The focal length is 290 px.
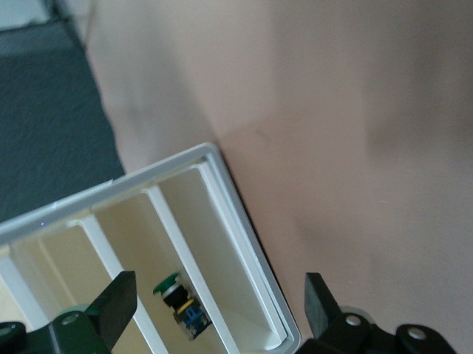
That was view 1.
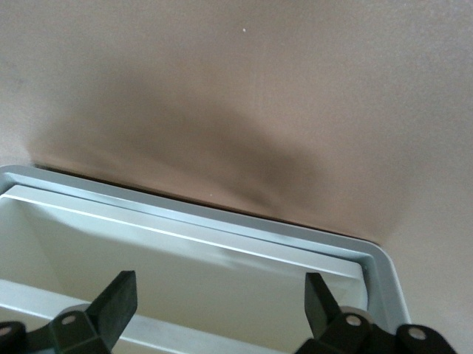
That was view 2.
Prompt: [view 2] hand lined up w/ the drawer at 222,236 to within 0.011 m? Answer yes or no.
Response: No.

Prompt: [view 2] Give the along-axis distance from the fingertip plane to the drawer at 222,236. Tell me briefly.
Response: 0.029 m along the approach axis.

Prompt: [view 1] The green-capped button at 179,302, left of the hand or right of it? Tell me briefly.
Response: Left.

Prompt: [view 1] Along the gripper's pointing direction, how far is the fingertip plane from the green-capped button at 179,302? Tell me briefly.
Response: About 0.185 m.

